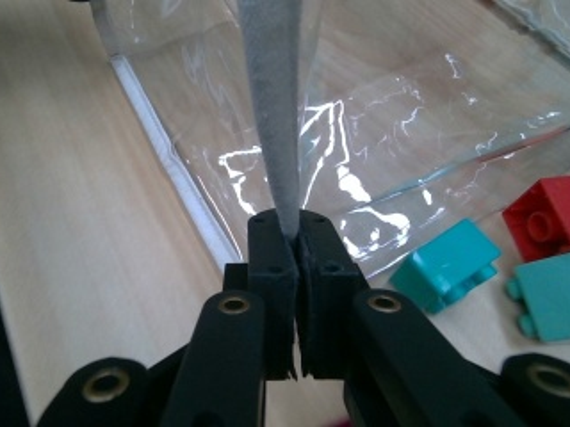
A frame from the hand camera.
**How far off is the spot at pixel (273, 346) from the spot at pixel (421, 89)? Measure in cm. Number only.**
20.5

**The spot at pixel (273, 346): more than 20 cm from the lens or not?**
no

**Estimate the real-world distance between the spot at pixel (464, 45) and the spot at pixel (97, 312). Measure in cm. Number only.**
26.4

**What's the difference between how far the spot at pixel (464, 45) is and how far the spot at pixel (82, 310) is from the camera? Measure in cm. Number only.**
8.5

